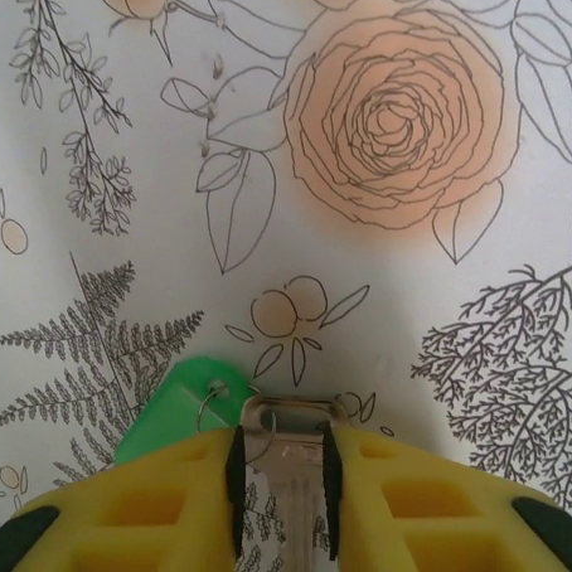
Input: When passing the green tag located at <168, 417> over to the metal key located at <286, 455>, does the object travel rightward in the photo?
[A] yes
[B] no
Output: [A] yes
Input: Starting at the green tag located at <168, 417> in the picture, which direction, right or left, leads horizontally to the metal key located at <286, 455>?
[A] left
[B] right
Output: [B] right
